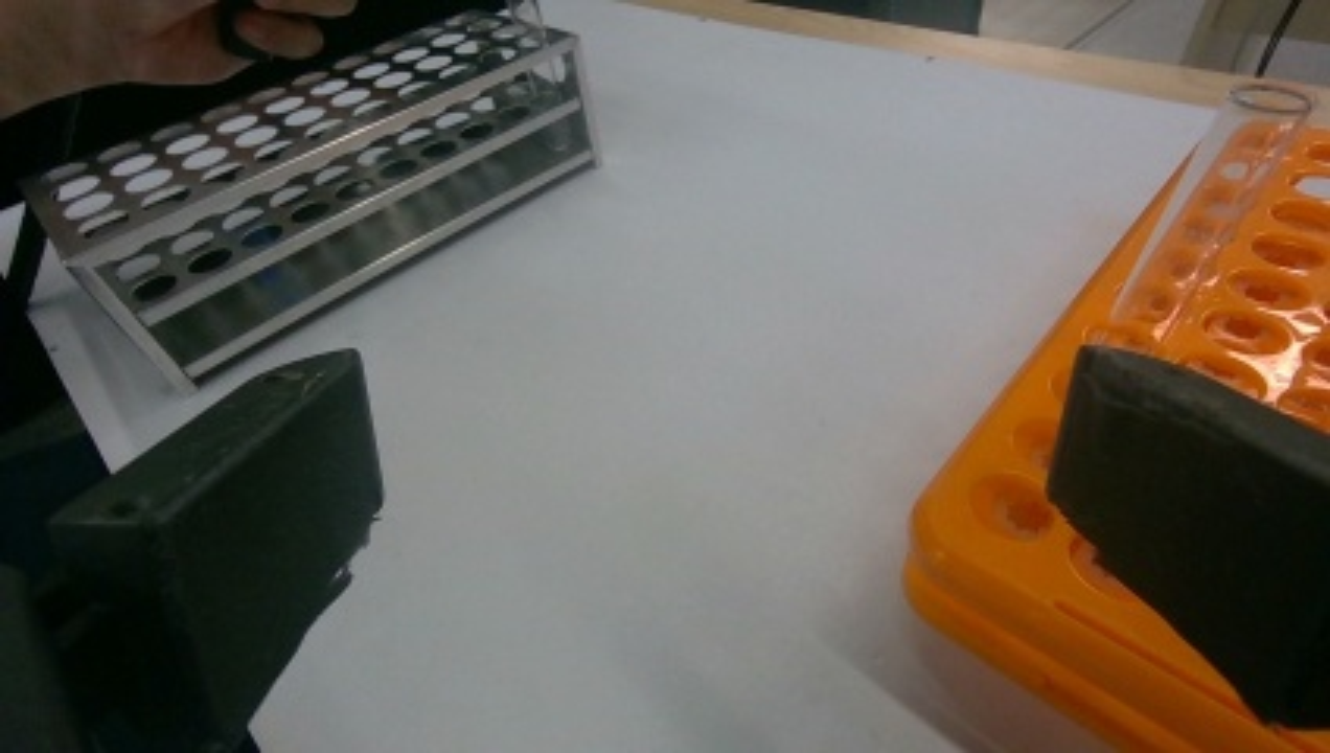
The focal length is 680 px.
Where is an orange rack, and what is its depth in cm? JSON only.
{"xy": [1008, 585], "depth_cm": 14.4}
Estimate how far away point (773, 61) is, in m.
0.476
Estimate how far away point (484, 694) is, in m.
0.186
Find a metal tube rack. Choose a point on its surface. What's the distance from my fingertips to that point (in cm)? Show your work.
Where the fingertips would meet: at (717, 428), depth ≈ 11.2 cm
Metal tube rack: at (359, 192), depth ≈ 32.0 cm
Ahead = object depth - fingertip depth = 32.0 - 11.2 = 20.8 cm
Right of the fingertips ≈ -15.2 cm
Down from the fingertips ≈ -9.6 cm
Total distance = √(ahead² + right² + down²) = √(20.8² + (-15.2)² + (-9.6)²) = 27.5 cm
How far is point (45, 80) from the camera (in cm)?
27.8
